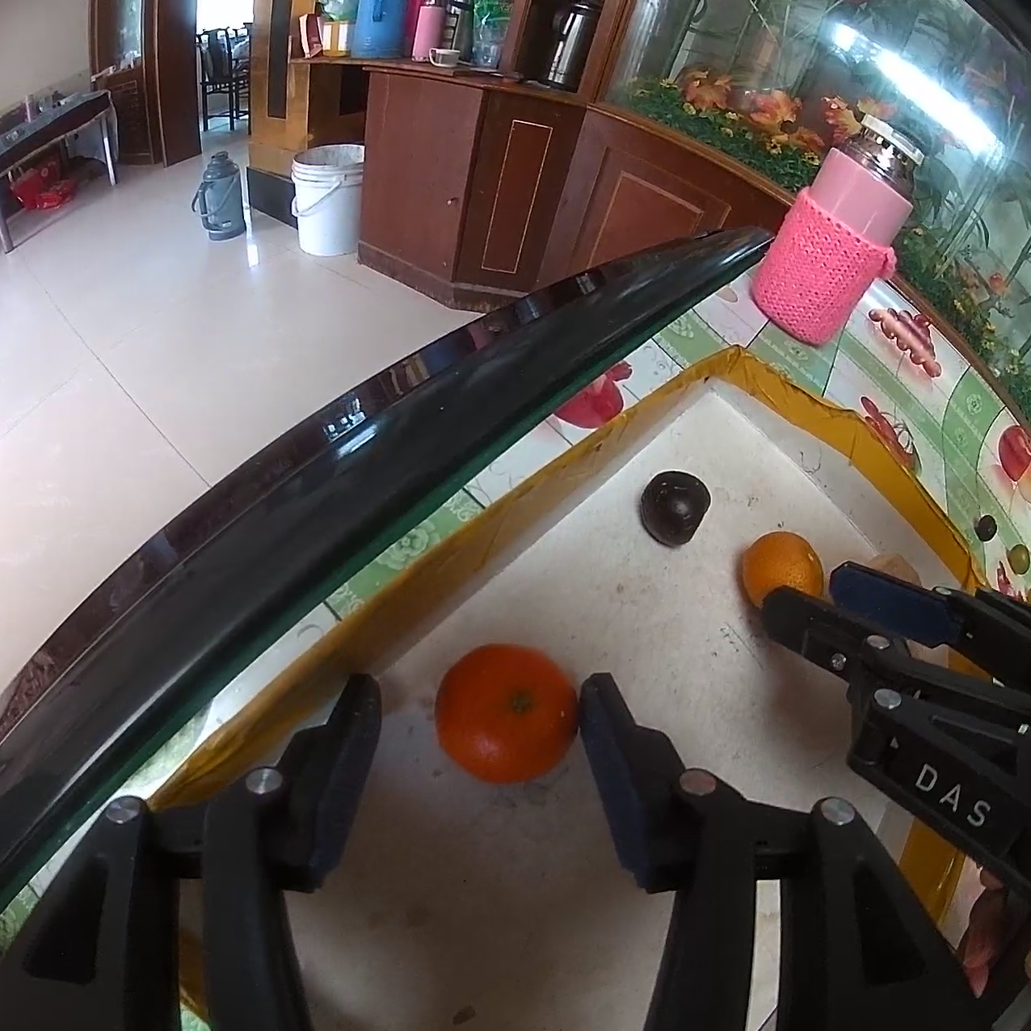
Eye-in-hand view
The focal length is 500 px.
Name the smaller of the two real objects: the dark round fruit at pixel 671,508 or the orange at pixel 506,705.
The dark round fruit

If the orange at pixel 506,705 were picked up and set down at the dark round fruit at pixel 671,508, which way would it have moved across the image: left or right?
Right

In the frame, which way do you look from the orange at pixel 506,705 to find the dark round fruit at pixel 671,508: down or up?
Up

